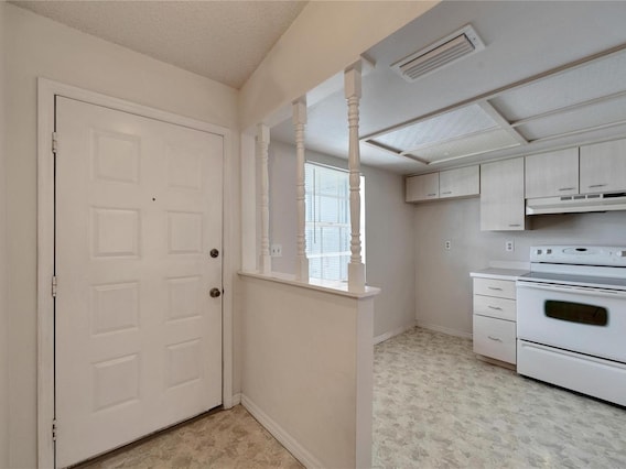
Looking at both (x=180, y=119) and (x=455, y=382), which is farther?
(x=455, y=382)

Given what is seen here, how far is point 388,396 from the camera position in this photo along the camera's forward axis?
90.4 inches

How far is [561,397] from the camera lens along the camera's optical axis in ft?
7.45

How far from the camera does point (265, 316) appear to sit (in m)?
1.98

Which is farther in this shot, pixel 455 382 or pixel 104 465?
pixel 455 382

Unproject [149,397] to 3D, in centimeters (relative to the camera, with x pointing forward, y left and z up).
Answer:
(184, 106, -107)

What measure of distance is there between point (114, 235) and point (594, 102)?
320cm

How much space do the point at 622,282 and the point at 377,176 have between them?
2.48 meters

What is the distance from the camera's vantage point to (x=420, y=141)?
2650 mm

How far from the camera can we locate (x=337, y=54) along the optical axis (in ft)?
4.64

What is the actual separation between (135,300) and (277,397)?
43.9 inches

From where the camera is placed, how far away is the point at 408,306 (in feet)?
13.1

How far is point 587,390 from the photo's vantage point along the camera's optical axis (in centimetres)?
223

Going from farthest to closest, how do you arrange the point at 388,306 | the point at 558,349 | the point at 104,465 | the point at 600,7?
the point at 388,306
the point at 558,349
the point at 104,465
the point at 600,7

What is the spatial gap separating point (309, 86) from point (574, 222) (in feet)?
10.3

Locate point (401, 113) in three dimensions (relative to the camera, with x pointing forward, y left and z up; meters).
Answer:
(2.05, -0.66, 0.89)

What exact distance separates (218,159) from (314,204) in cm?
116

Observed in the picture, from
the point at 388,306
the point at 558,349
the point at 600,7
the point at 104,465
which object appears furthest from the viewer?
the point at 388,306

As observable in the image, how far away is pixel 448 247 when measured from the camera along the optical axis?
12.6 feet

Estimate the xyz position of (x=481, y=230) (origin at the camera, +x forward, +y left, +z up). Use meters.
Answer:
(3.40, -2.07, 0.05)

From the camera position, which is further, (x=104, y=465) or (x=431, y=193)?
(x=431, y=193)

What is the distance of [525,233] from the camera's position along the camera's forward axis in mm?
3208

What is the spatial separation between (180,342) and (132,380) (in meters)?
0.32
